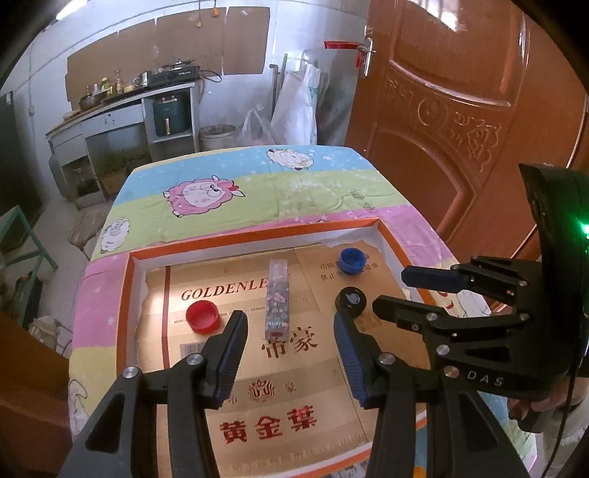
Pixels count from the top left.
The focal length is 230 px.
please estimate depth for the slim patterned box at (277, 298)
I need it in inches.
7.5
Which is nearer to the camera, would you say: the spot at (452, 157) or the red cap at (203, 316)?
red cap at (203, 316)
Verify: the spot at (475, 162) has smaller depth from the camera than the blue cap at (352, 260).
No.
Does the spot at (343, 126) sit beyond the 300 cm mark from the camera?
No.
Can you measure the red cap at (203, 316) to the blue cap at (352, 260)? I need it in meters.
0.167
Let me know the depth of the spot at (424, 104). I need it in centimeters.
47.5
